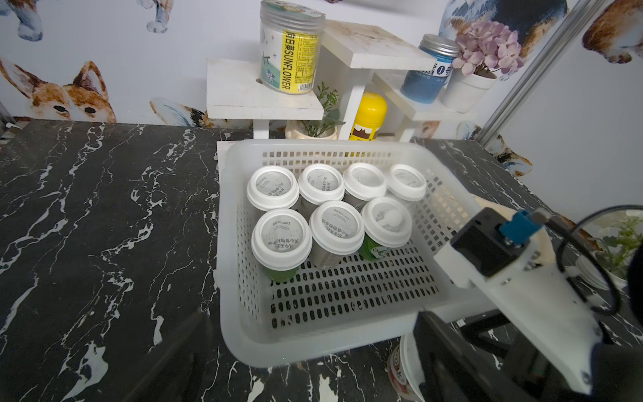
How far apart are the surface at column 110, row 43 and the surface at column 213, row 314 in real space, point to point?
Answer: The straight-line distance between the surface at column 110, row 43 and the surface at column 213, row 314 is 47.0 centimeters.
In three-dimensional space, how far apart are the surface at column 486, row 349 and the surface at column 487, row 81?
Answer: A string stretched from the surface at column 486, row 349 to the surface at column 487, row 81 would measure 35.1 centimeters.
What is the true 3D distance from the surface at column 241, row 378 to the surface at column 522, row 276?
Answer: The actual distance between the surface at column 241, row 378 and the surface at column 522, row 276 is close to 26.3 centimeters.
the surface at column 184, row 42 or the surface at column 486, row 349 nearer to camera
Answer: Checking the surface at column 184, row 42 against the surface at column 486, row 349, the one with less depth is the surface at column 486, row 349.
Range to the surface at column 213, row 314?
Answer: The surface at column 213, row 314 is at a depth of 26.8 centimeters.
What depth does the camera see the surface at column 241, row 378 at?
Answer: From the viewpoint of this photo, the surface at column 241, row 378 is 23.3 centimeters away.
